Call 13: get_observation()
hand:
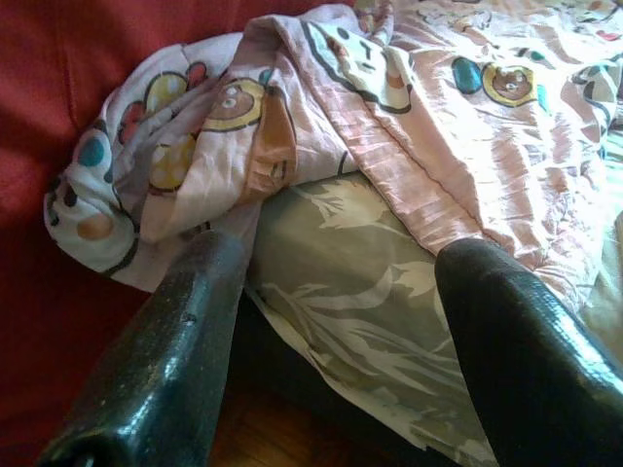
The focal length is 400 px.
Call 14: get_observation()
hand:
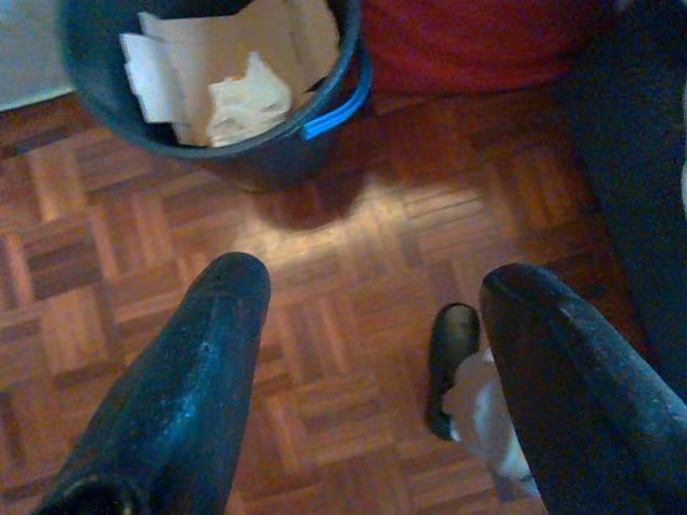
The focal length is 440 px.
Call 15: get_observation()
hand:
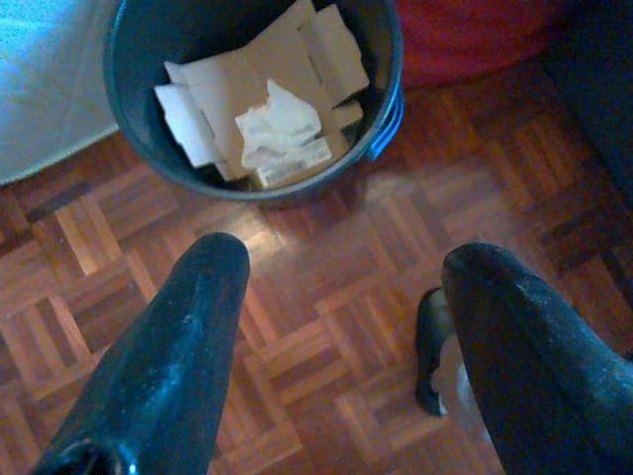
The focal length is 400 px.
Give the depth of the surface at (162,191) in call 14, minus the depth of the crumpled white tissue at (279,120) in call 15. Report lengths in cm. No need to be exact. 19
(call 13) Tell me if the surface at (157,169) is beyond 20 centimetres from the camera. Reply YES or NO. YES
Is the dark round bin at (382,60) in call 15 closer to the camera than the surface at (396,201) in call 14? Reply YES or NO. YES
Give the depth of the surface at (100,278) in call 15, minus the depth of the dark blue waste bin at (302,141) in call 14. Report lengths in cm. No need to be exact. 23
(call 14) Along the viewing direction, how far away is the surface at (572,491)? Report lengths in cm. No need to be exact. 7
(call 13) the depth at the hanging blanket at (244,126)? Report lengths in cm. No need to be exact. 35
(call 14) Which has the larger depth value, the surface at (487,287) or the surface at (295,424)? surface at (295,424)
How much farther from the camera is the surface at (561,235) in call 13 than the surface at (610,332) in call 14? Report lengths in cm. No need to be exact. 29
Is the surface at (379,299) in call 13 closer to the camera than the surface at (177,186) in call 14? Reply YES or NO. YES
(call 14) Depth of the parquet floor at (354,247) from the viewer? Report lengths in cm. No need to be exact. 66
